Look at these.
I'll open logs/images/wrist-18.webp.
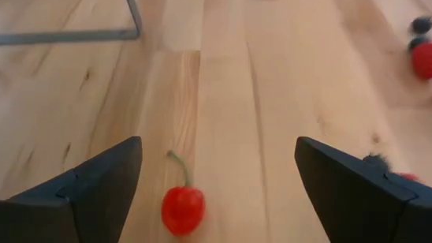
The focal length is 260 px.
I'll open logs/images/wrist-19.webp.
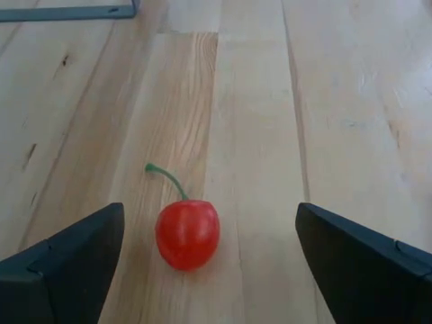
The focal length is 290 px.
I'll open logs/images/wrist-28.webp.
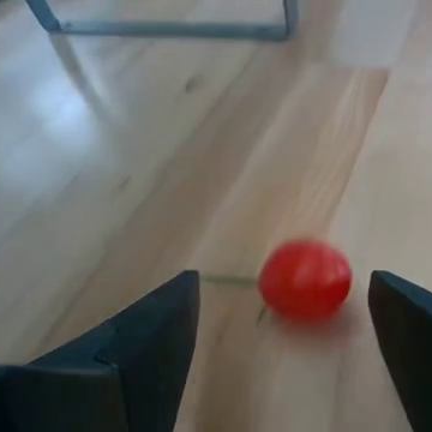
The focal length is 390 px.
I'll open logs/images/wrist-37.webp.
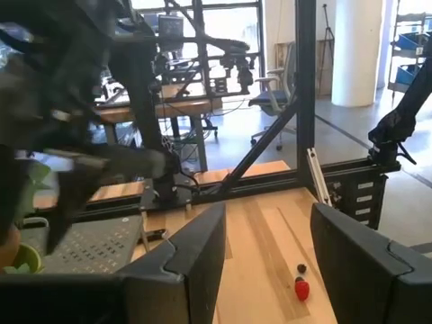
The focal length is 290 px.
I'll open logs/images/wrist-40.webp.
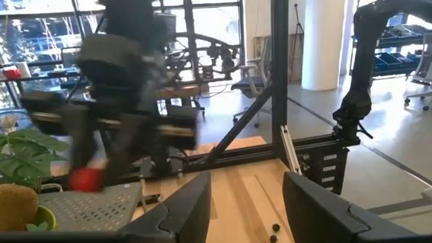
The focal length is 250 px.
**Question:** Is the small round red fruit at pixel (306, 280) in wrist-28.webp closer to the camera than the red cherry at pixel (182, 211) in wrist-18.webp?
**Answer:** Yep

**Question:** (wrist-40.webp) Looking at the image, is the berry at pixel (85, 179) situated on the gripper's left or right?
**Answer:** Left

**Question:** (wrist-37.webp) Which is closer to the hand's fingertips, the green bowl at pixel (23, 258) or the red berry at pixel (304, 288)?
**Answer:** The green bowl

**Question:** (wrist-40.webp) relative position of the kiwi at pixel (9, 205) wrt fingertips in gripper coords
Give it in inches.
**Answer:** 9.1 in left, 3.6 in down, 4.4 in forward

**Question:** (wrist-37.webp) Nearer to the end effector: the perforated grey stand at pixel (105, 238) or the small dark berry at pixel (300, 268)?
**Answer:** The perforated grey stand

